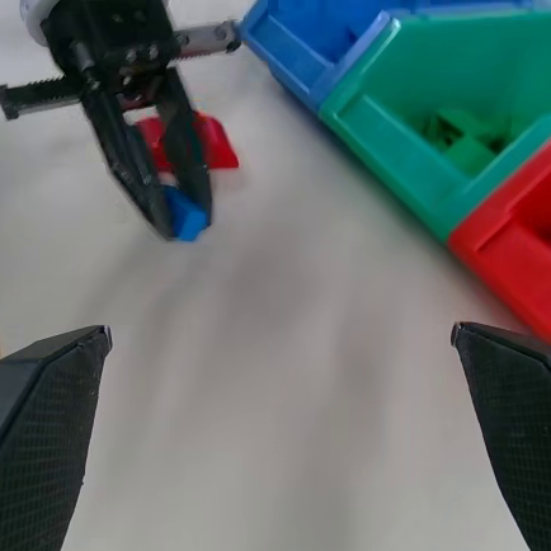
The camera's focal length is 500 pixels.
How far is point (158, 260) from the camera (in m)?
0.243
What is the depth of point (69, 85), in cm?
22.7
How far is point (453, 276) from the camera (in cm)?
25.2
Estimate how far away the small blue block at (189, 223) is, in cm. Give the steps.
Actual size ~ 2.3 cm
Edges: (183, 194), (194, 240)
Size in the image = sqrt((194 - 183)**2 + (240 - 194)**2) = 47 px
Distance from the camera = focal length * actual size / size in the image = 500 * 2.3 / 47 = 24.5 cm
